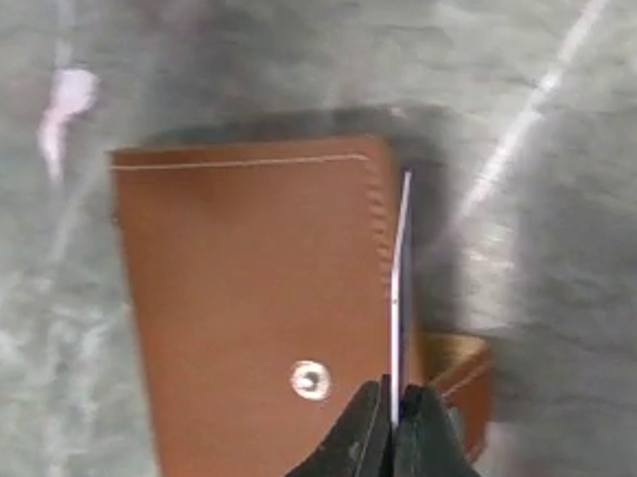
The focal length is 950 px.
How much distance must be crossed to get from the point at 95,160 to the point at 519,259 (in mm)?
114

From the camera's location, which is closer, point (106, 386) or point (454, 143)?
point (454, 143)

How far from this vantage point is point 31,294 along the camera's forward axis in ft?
0.887

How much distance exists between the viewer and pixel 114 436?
26.7 centimetres

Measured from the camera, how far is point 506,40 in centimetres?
18.2

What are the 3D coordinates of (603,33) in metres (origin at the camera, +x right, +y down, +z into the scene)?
(0.052, -0.038, 0.171)

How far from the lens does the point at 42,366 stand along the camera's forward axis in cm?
27.5

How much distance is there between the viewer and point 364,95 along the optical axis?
201mm

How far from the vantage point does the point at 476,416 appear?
0.636 ft

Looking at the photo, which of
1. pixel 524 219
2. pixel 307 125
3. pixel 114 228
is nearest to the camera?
pixel 524 219

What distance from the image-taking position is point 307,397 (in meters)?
0.200

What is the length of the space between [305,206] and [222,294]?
30 millimetres

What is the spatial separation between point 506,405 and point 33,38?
5.81 inches

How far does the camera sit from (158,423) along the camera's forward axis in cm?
22.5

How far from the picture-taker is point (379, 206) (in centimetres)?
18.2

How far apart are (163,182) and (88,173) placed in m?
0.045

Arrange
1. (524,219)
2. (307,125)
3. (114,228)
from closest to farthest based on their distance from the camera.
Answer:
1. (524,219)
2. (307,125)
3. (114,228)

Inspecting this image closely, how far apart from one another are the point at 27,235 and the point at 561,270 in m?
0.150

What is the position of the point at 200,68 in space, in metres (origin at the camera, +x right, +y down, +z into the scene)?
(-0.026, -0.038, 0.223)

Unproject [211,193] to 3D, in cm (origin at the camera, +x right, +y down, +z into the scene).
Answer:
(-2.2, -0.9, 20.4)

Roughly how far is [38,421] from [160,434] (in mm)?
71

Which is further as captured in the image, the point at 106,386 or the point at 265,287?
the point at 106,386

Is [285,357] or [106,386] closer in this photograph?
[285,357]
